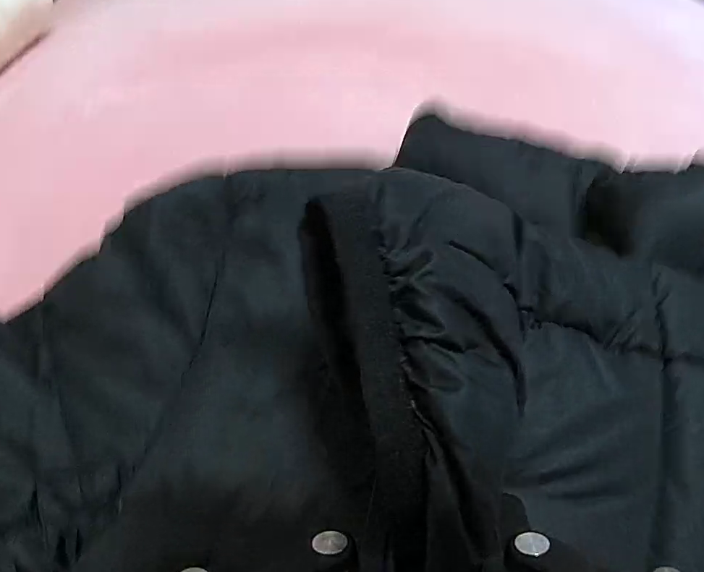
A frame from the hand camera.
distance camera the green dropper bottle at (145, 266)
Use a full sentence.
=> I can't find the green dropper bottle in this picture.
Give a pixel on the black quilted puffer jacket, and its distance along the optical axis in inches.
=> (676, 377), 6.0 inches
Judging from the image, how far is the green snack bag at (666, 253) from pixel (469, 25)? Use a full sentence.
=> This photo doesn't show any green snack bag.
Which sits further from the lens, pixel (344, 547) or pixel (639, 117)? Use a full sentence.
=> When pixel (639, 117) and pixel (344, 547) are compared by camera distance, the farther is pixel (639, 117).
Please tell me the depth of pixel (205, 356) as seen from the camera. Use a full sentence.
=> The photo places pixel (205, 356) at a depth of 6.5 inches.
